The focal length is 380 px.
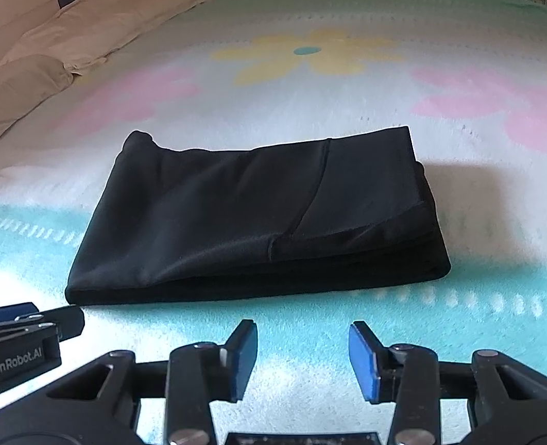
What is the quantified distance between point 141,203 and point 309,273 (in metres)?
0.19

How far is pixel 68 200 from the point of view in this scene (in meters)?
0.44

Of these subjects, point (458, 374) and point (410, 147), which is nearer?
point (458, 374)

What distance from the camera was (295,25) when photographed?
0.77m

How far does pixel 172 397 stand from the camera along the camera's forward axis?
69 millimetres

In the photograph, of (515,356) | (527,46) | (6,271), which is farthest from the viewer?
(527,46)

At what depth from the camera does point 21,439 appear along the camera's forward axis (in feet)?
0.16

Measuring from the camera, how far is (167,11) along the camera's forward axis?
3.317ft

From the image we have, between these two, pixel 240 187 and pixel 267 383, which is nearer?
pixel 267 383

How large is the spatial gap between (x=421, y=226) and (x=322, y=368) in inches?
5.03

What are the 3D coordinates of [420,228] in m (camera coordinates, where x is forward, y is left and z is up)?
(0.271, -0.109, -0.003)

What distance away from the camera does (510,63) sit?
0.53 metres

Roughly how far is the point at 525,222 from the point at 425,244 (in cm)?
12.1

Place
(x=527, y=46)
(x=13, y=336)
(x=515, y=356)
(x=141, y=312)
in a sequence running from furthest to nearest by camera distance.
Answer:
(x=527, y=46)
(x=141, y=312)
(x=515, y=356)
(x=13, y=336)

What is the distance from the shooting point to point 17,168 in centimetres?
54.5

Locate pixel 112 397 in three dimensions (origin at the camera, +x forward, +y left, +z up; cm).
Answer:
(6.9, 3.4, -3.6)

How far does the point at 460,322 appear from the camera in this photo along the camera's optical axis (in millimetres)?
251

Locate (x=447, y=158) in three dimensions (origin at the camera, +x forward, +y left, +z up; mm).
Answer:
(381, -187, 72)

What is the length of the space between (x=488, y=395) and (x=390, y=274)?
22.2cm

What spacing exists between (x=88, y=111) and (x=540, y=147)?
28.46 inches

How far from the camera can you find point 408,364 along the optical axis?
0.266 feet

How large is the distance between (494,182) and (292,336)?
0.846ft
